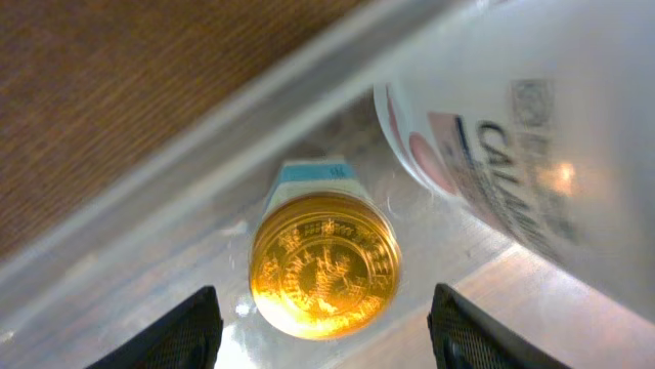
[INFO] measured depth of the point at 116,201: 13.0cm
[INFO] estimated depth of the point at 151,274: 14.0cm
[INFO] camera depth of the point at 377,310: 8.8cm
